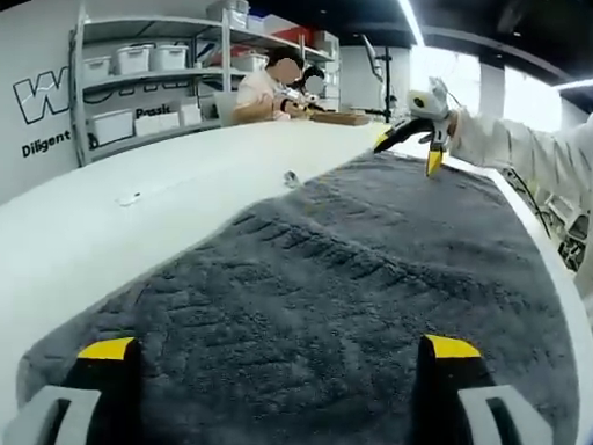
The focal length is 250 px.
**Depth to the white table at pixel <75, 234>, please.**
20.0 centimeters.

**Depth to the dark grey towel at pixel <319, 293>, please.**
14.6 centimeters.

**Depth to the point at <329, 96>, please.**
456.1 centimeters.

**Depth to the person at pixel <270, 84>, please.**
138.0 centimeters.

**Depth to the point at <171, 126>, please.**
206.8 centimeters.

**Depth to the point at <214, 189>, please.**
31.2 centimeters.

